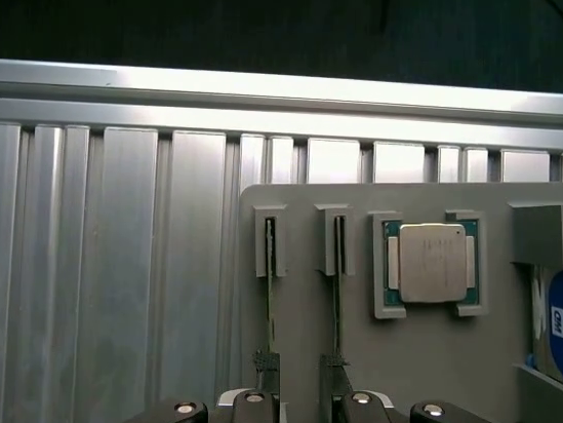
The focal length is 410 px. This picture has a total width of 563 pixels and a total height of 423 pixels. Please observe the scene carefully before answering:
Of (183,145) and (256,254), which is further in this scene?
(183,145)

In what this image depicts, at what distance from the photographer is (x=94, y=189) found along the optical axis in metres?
0.235

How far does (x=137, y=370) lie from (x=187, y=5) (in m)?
1.102

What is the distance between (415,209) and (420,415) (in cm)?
15.3

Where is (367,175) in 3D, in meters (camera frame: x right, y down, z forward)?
(0.052, -0.022, 0.245)

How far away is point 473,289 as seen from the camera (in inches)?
8.85

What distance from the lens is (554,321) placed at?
0.700ft

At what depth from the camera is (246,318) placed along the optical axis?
230 mm

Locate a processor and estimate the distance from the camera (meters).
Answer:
[429, 261], 0.220 meters

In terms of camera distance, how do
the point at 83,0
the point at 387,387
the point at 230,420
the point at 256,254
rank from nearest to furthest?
the point at 230,420, the point at 256,254, the point at 387,387, the point at 83,0

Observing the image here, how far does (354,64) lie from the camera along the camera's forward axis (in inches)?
44.27

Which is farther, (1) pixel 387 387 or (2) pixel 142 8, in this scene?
(2) pixel 142 8

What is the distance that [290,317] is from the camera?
0.749ft

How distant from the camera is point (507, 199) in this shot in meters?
0.240

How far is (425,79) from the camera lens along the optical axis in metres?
1.140

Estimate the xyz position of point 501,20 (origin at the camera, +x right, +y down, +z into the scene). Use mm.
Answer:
(647, -562, 1172)

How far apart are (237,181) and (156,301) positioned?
0.277ft

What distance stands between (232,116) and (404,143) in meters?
0.106

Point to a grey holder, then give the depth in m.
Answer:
[436, 371], 0.233 m
